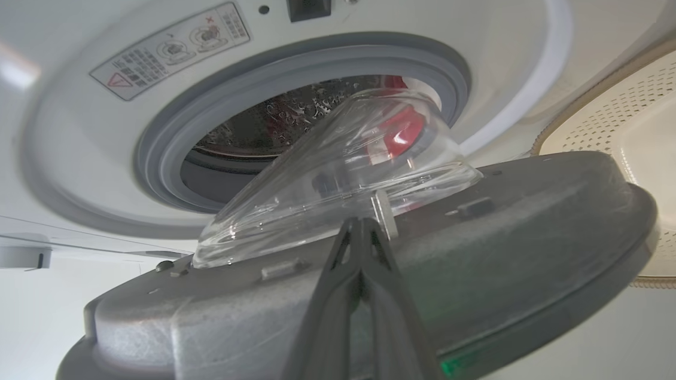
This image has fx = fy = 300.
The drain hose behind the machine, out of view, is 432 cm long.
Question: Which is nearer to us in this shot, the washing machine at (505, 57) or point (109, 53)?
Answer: point (109, 53)

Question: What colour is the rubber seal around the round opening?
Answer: Grey

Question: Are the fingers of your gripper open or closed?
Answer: Closed

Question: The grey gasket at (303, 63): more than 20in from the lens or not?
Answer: no

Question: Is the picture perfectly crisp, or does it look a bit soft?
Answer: It looks a bit soft, with fine details slightly blurred.

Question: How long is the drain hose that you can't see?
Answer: The drain hose is 432 cm long.

